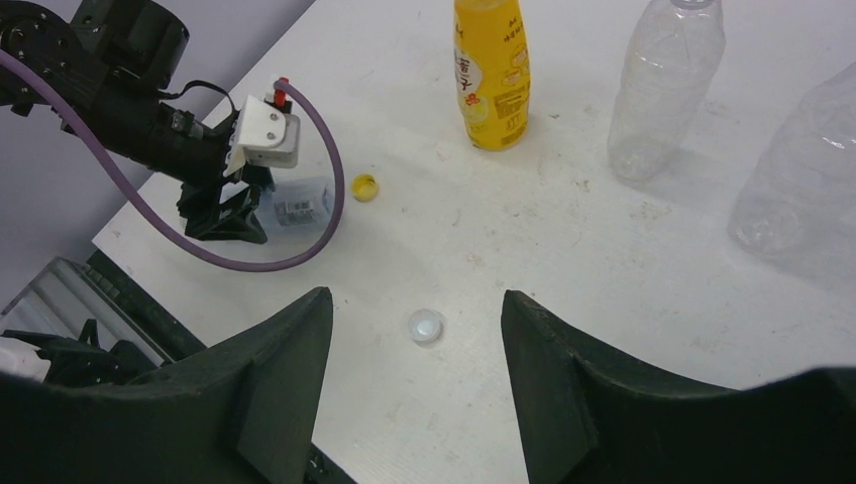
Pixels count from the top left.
Can you estimate how wide the white cap located at x=426, y=320 actually is in metres? 0.032 m
between the small yellow cap located at x=363, y=186 and the white cap located at x=426, y=320 which is further from camera The small yellow cap
Camera distance of the bottle located at x=675, y=49 in metres? 0.299 m
